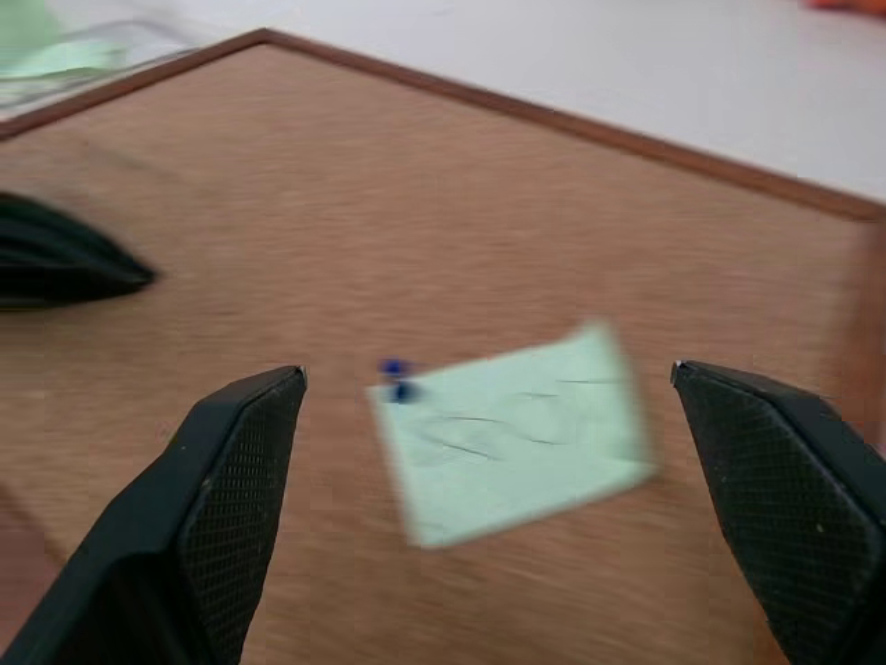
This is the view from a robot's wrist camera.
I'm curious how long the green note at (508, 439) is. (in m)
0.073 meters

